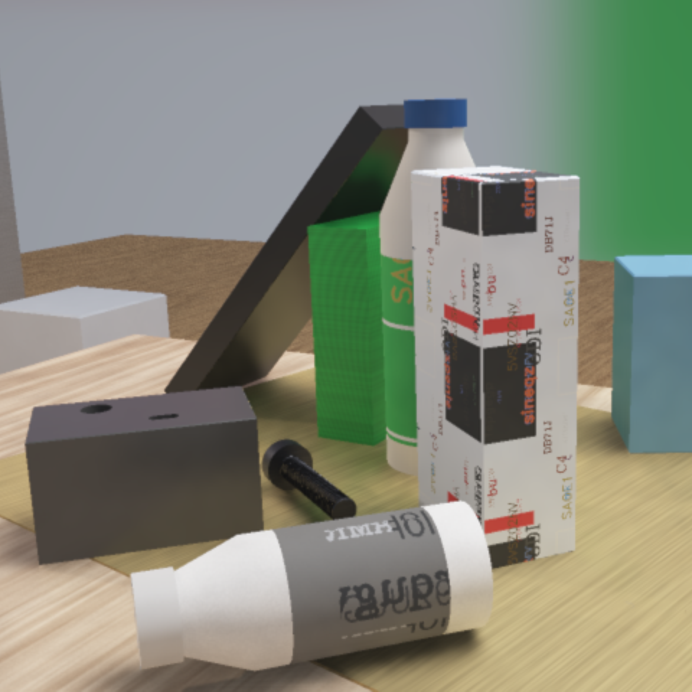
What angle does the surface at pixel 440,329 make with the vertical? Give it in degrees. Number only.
0
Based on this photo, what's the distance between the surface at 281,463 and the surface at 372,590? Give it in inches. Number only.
7
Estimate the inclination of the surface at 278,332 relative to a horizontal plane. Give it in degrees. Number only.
49
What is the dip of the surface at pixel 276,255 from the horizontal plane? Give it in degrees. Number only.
90
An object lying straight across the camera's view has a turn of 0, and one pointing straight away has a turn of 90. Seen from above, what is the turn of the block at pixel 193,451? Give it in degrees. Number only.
13
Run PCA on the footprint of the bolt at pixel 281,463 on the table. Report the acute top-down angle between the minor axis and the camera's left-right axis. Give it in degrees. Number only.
24
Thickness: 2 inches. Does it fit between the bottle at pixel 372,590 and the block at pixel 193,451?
yes
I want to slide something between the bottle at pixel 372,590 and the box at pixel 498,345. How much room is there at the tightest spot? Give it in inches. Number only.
1
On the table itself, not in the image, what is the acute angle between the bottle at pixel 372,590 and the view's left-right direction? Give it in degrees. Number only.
15
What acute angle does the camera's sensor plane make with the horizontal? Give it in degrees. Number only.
76
